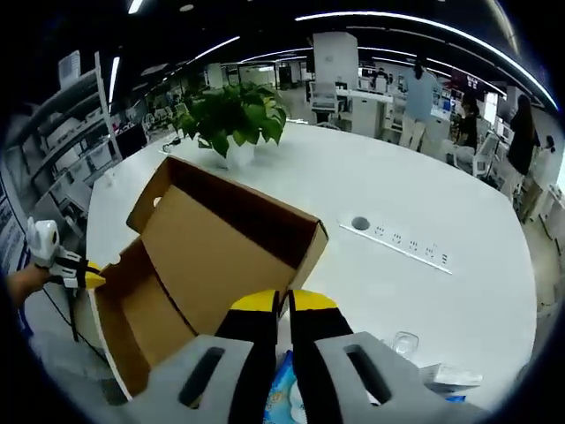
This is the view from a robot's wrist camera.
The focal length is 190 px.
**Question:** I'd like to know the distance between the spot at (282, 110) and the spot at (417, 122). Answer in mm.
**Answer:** 2211 millimetres

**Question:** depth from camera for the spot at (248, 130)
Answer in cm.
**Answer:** 49.6 centimetres

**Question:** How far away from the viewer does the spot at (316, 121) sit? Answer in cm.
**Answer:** 344.0 centimetres

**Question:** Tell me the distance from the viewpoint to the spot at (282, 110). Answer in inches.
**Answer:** 22.4 inches

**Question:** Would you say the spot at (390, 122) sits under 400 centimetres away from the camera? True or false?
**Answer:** true

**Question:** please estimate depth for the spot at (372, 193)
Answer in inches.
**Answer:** 17.7 inches

